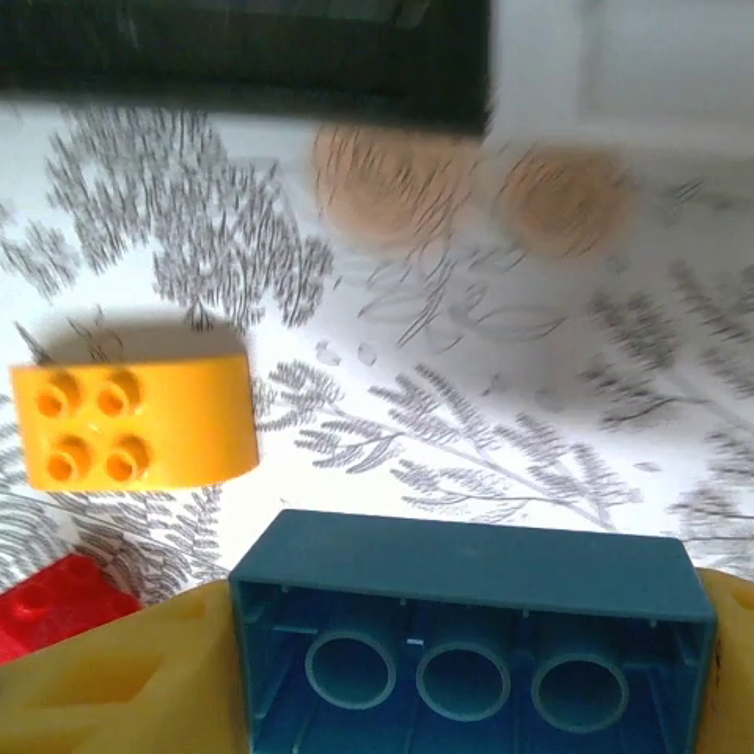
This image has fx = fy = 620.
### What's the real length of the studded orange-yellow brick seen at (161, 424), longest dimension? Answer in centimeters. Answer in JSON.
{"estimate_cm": 5.7}

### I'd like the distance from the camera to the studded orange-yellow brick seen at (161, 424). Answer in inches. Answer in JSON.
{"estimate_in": 5.8}

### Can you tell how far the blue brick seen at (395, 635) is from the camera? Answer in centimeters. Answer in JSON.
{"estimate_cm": 8.1}

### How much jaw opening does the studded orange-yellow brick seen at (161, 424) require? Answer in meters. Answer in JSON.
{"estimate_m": 0.030}

